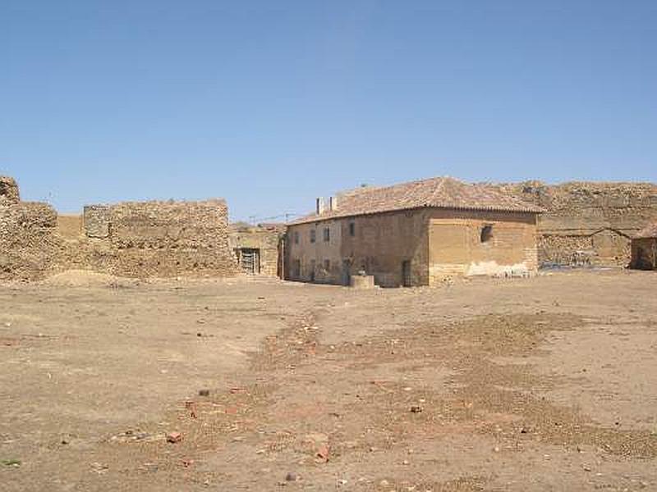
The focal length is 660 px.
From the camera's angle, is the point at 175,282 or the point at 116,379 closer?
the point at 116,379

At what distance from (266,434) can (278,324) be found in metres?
9.89

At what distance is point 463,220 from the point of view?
2994cm

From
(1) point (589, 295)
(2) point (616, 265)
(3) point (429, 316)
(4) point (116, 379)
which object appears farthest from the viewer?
(2) point (616, 265)

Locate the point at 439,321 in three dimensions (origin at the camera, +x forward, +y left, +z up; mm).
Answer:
(16156, -2717, -1854)

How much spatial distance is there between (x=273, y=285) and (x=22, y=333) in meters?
21.4

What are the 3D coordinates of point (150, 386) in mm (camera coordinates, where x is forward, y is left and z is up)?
(8672, 2330, -1846)

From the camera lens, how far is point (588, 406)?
7.77 metres

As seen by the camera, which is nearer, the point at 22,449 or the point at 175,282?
the point at 22,449

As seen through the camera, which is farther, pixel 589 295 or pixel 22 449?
pixel 589 295

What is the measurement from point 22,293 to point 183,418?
56.9ft

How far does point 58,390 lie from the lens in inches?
309

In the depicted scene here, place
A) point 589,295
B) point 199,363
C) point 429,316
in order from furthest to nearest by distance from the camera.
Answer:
point 589,295 > point 429,316 > point 199,363

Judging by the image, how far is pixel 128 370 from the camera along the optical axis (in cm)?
935

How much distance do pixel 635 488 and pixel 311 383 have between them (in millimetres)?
5164

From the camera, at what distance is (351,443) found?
6.47 metres

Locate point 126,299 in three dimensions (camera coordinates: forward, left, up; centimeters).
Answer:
(2098, 639, -171)

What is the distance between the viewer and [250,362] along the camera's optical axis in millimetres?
11297

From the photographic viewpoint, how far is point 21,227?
93.7 feet

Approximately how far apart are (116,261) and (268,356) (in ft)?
67.0

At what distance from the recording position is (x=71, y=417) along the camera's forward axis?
22.8ft

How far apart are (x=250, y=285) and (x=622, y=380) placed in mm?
23500

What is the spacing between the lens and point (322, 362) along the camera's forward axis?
37.3 ft
